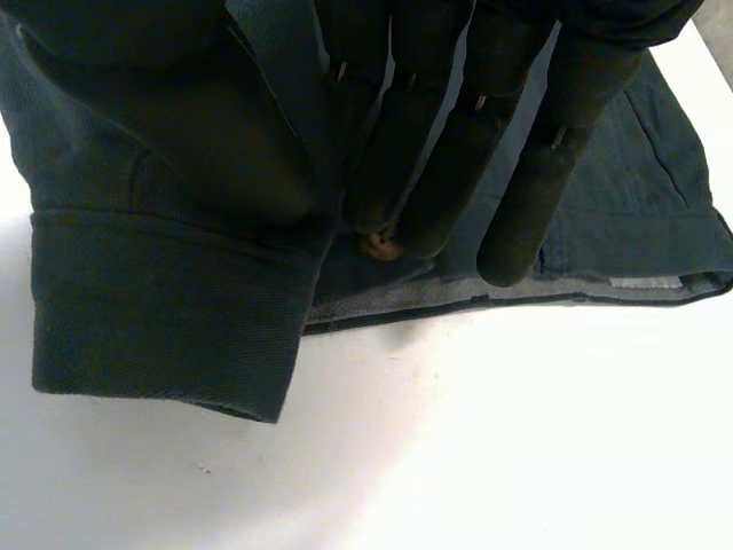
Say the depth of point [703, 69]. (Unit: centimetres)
Approximately 48.1 centimetres.
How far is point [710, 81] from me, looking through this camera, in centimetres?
47.7 centimetres or so.
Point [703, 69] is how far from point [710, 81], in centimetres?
Around 1.6 centimetres.
